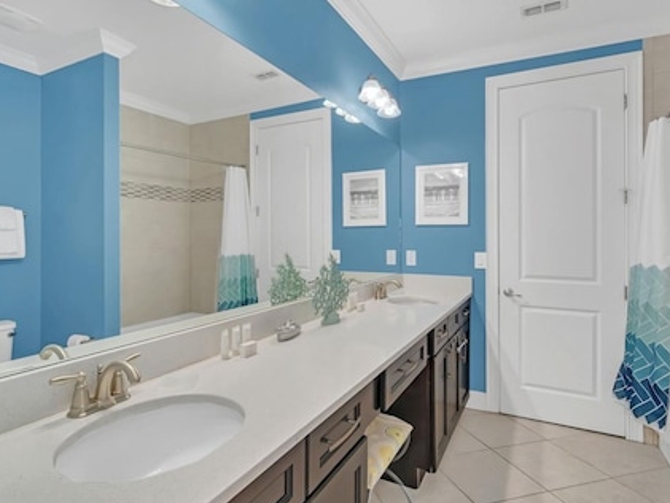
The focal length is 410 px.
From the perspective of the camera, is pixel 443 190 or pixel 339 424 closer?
pixel 339 424

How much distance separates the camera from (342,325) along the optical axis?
2089 mm

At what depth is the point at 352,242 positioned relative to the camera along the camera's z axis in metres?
2.55

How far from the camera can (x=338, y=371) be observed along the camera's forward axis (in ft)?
4.46

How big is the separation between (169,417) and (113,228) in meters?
0.53

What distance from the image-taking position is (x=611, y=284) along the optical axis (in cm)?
267

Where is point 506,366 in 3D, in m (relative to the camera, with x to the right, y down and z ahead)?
(1.19, 0.80, 2.97)

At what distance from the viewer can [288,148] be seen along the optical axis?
193 centimetres

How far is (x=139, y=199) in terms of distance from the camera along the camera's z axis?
1.17m

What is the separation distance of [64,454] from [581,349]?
9.45ft

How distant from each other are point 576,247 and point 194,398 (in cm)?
256

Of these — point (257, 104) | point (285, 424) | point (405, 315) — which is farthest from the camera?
point (405, 315)

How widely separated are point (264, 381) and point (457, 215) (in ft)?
7.19

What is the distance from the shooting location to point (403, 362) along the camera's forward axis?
5.65 feet

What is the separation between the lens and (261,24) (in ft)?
5.48

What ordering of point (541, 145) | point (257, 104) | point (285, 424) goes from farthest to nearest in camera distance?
point (541, 145) > point (257, 104) > point (285, 424)

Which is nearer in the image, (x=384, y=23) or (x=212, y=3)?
(x=212, y=3)

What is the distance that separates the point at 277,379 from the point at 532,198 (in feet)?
7.50

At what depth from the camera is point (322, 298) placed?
6.84 ft

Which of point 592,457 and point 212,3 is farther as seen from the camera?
point 592,457

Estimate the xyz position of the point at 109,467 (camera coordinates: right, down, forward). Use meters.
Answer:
(-0.52, 0.49, 0.93)

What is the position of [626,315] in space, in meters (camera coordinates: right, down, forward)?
(1.76, 0.39, 2.61)

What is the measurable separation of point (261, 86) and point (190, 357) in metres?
1.13
